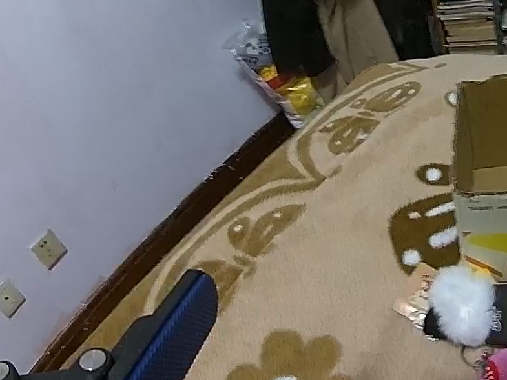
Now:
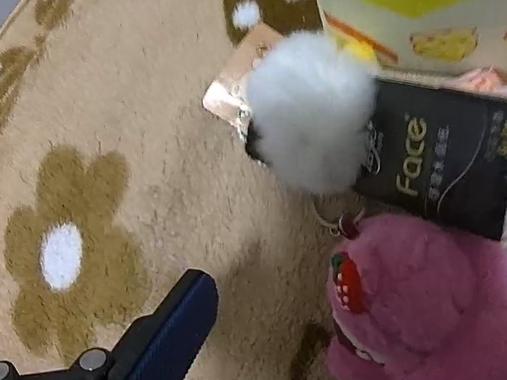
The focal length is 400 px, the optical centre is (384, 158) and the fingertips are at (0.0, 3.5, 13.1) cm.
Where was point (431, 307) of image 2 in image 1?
out of view
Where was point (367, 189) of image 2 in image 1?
[493, 340]
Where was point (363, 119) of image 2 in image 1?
[489, 305]
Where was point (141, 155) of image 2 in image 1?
[351, 337]
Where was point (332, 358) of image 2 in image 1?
out of view
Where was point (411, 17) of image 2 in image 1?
out of view
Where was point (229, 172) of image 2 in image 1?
[411, 343]
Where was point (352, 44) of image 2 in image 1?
[479, 270]
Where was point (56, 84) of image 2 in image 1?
[275, 293]
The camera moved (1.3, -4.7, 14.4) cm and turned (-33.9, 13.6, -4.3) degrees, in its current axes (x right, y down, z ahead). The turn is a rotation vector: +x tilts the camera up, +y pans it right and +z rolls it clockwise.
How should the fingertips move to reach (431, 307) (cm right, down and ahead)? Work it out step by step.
Match in image 1: out of view, so can't triangulate
Depth ≈ 11.0 cm
Right of the camera ≈ 1.4 cm
Down from the camera ≈ 4.3 cm
Offset = (right, down, depth) - fingertips = (1.4, 4.3, 11.0) - (0.0, 3.5, 13.1) = (1.4, 0.8, -2.1) cm
Between the fingers? yes
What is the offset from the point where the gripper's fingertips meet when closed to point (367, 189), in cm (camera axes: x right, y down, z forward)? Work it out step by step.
Match in image 1: (493, 340)
Lens distortion: too large to triangulate
Depth ≈ 14.6 cm
Right of the camera = (x - centre x) * depth / focal length = (367 - 384) * 14.6 / 400 = -0.6 cm
Down from the camera = (y - centre y) * depth / focal length = (189 - 158) * 14.6 / 400 = 1.1 cm
Offset = (right, down, depth) - fingertips = (-0.6, 1.1, 14.6) - (0.0, 3.5, 13.1) = (-0.6, -2.4, 1.5) cm
Between the fingers? no
